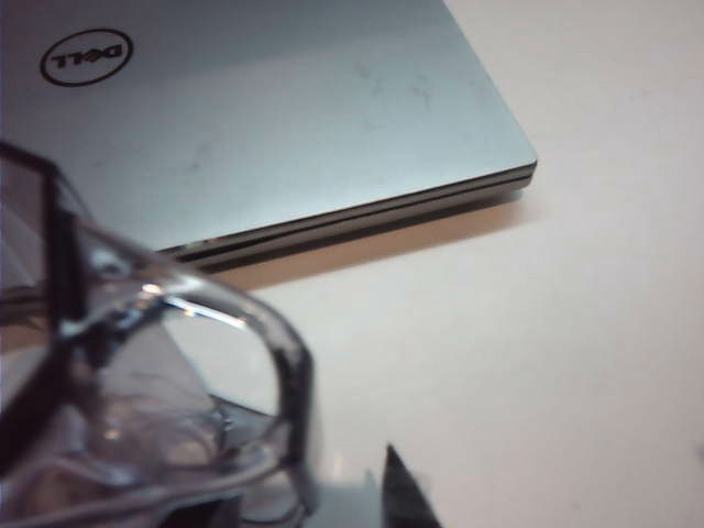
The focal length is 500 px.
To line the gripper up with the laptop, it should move four centimetres to the left and three centimetres up.
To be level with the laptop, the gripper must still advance thirteen centimetres.
